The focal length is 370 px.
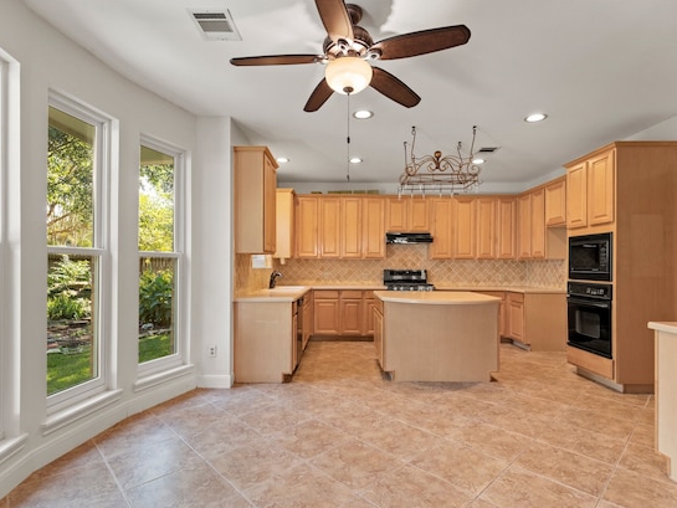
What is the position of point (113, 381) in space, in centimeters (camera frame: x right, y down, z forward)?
(-166, 95, 266)

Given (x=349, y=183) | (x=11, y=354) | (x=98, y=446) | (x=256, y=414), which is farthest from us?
(x=349, y=183)

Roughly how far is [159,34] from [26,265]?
1.56m

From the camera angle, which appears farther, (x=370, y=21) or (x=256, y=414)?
(x=256, y=414)

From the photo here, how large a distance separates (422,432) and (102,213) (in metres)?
2.81

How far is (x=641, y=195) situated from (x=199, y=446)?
4299 mm

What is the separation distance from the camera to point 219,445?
2.37m

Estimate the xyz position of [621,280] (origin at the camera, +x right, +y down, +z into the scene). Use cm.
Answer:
(266, 25, 347)

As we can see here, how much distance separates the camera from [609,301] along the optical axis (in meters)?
3.54

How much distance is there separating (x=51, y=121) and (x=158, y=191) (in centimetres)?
97

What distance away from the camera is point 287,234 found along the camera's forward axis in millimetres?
5402

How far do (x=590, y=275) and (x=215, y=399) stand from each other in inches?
152

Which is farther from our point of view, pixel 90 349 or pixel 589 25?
pixel 90 349

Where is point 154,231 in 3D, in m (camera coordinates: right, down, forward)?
(-1.60, -0.19, 3.15)

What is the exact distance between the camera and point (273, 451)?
7.54 feet

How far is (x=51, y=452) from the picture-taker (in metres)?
2.15

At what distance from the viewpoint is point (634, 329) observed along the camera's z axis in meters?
3.46

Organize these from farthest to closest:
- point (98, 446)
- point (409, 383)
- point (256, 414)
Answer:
point (409, 383), point (256, 414), point (98, 446)

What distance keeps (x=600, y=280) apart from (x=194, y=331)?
3991 millimetres

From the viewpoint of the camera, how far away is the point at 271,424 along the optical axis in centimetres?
268

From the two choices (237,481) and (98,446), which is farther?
(98,446)

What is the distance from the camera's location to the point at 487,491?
6.31 ft

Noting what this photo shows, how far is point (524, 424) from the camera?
2.76 metres
